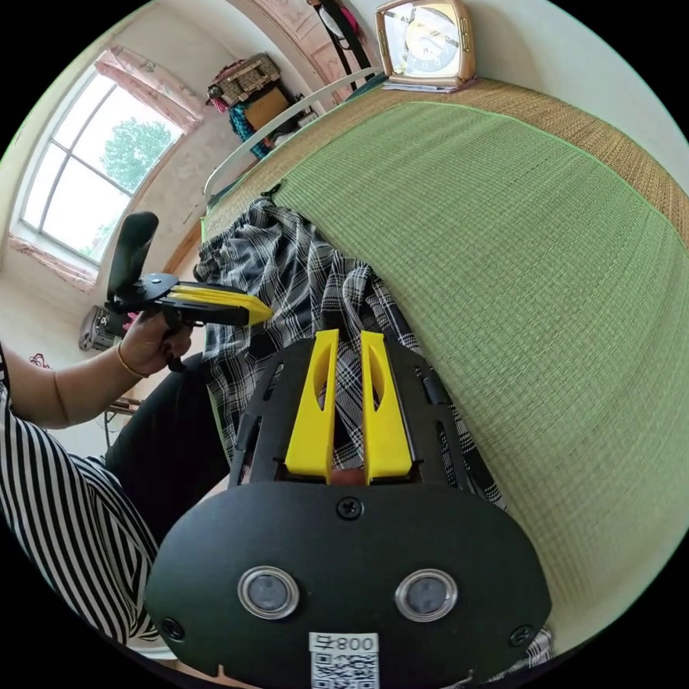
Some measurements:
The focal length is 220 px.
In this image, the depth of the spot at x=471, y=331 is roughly 0.165 m.
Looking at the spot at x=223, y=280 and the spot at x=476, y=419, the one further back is the spot at x=223, y=280.
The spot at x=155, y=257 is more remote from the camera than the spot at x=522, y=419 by 1.913 m.
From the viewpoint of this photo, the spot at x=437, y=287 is 0.189 m away.
